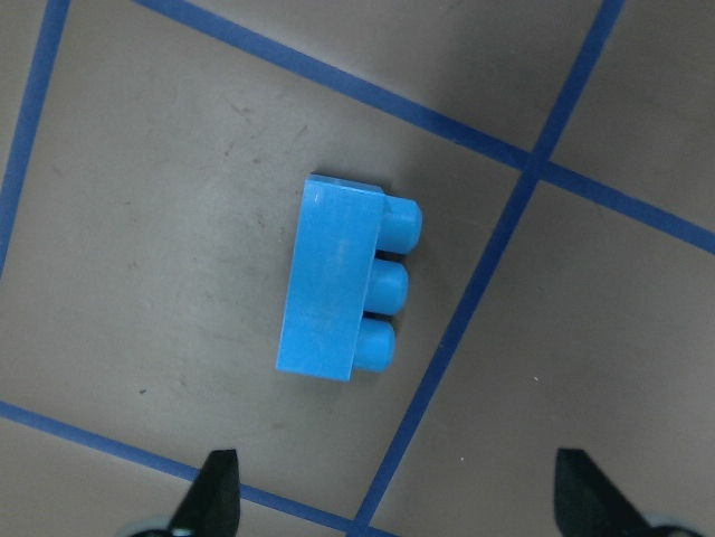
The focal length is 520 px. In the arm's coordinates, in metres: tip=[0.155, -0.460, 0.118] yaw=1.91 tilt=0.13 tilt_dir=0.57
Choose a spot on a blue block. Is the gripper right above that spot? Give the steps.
Blue block: at (349, 220)
Going straight down, the gripper lands at: (379, 336)
Offset right in the picture ~ -0.014 m
Offset up in the picture ~ 0.060 m
Picture right, in the arm's axes = (cos(yaw), sin(yaw)) = (cos(1.91), sin(1.91)) = (-0.333, 0.943)
Picture up, in the arm's axes = (-sin(yaw), cos(yaw)) = (-0.943, -0.333)
Move = offset right * picture right + offset up * picture up = -0.014 * (-0.333, 0.943) + 0.060 * (-0.943, -0.333) = (-0.052, -0.033) m
Goal = tip + move = (0.155, -0.460) + (-0.052, -0.033) = (0.103, -0.493) m
Distance to move = sqrt((-0.052)**2 + (-0.033)**2) = 0.062 m
Lined up (within 0.02 m)? 0.062 >= 0.02, so no
